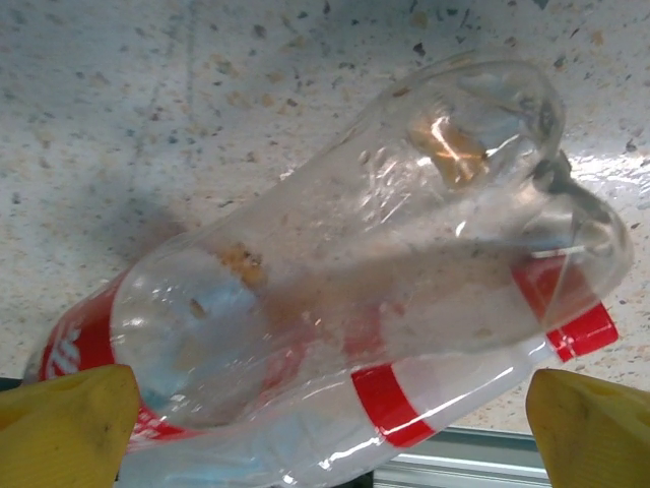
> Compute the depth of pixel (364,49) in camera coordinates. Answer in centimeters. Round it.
10
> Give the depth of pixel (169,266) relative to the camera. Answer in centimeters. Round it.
13
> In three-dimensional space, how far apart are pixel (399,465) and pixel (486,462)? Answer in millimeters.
52
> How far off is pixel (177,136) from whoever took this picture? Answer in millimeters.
125
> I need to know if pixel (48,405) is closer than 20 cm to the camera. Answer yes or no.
yes
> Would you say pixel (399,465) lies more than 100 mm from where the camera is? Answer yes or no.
yes
